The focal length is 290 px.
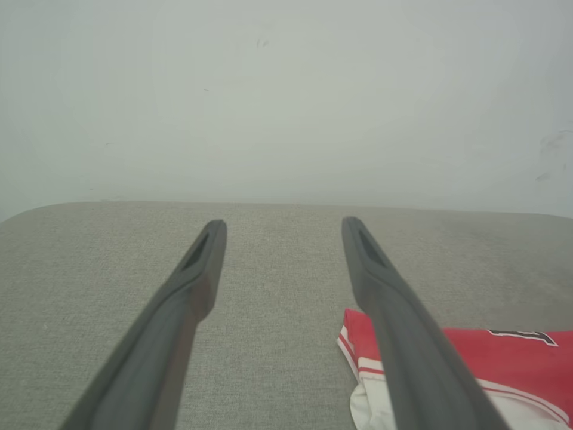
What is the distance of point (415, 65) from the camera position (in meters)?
0.579

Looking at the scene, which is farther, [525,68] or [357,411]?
[525,68]

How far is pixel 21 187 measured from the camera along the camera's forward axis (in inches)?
26.77

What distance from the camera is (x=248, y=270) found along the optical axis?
0.360 metres

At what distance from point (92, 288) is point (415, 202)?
0.700 meters

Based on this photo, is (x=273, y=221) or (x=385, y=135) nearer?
(x=273, y=221)

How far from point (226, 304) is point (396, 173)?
0.545m

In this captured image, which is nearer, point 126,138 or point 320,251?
point 320,251

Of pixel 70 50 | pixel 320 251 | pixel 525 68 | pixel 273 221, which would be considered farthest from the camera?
pixel 525 68

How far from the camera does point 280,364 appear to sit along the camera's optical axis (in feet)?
0.866

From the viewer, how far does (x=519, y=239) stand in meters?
0.464

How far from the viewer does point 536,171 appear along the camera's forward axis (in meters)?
0.730

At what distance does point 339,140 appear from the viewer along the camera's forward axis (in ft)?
2.133

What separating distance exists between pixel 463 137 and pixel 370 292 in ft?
2.422

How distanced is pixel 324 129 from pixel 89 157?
51.6 centimetres

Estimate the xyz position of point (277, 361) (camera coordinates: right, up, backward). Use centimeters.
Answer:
(-0.8, -13.0, -26.7)

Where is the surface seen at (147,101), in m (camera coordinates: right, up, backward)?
(-0.277, 0.228, -0.588)

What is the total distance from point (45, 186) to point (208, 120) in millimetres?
419

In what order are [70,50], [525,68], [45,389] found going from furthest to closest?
[525,68], [70,50], [45,389]

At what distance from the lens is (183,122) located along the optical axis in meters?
0.614

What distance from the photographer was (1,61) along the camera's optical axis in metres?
0.534

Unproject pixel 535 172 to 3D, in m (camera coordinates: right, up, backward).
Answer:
(0.656, 0.112, -0.732)

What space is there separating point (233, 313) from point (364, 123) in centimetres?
49.9
